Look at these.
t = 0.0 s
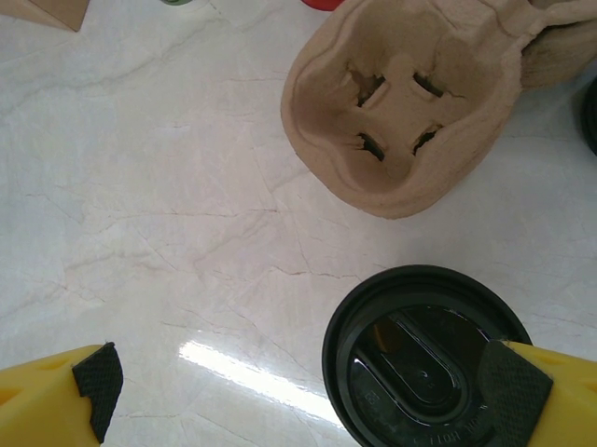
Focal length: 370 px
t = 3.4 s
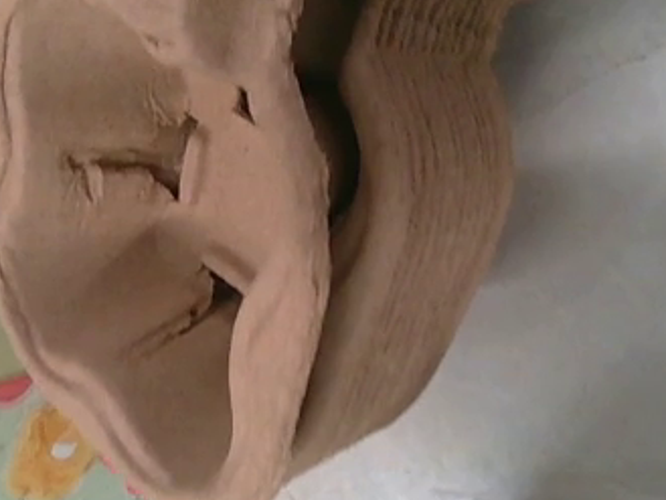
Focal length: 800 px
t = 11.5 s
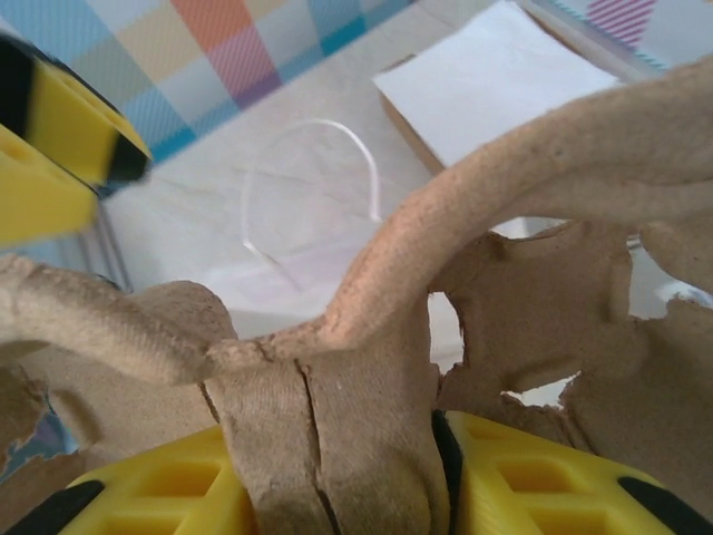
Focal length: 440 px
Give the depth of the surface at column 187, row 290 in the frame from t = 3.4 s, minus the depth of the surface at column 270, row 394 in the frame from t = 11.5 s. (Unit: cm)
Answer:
13.3 cm
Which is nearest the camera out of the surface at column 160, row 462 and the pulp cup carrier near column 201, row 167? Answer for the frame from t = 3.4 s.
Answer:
The surface at column 160, row 462
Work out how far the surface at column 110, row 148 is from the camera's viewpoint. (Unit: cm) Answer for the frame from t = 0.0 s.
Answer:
36.1 cm
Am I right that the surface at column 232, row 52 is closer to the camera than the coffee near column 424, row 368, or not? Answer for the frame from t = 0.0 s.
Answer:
No
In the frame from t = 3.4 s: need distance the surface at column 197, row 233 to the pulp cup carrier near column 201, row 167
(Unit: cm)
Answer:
1.8 cm
